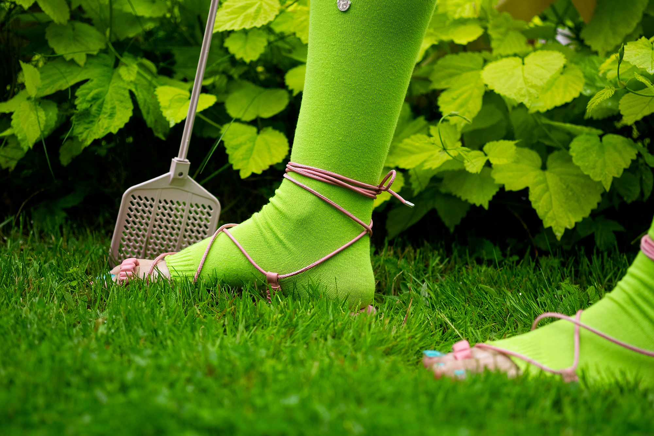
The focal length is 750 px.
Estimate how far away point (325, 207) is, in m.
0.674
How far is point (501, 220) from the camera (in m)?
0.974
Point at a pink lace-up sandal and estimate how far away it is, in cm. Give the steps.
Position in the image: (274, 275)
Edges: (117, 280), (392, 191)
Size in pixels = √((392 − 117)² + (280 − 191)²) = 289 px
Real size ≈ 26.2 cm
Depth = focal length × real size / size in pixels = 750 × 26.2 / 289 = 68.0 cm
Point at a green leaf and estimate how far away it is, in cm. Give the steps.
Position in the image: (551, 187)
Edges: (496, 165), (590, 209)
Size in pixels = √((590 − 496)² + (209 − 165)²) = 104 px
Real size ≈ 11.3 cm
Depth = focal length × real size / size in pixels = 750 × 11.3 / 104 = 81.5 cm
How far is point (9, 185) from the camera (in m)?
1.002
